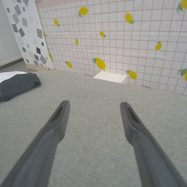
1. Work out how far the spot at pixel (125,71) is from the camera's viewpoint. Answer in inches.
I'd estimate 36.1 in.
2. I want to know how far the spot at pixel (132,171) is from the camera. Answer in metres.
I'd estimate 0.185 m.
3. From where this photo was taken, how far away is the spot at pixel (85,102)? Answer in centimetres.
It's about 33.2 cm away.
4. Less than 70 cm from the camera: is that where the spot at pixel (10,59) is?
No
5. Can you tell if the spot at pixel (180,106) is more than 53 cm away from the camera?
No
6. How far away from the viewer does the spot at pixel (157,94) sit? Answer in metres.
It's about 0.347 m away.
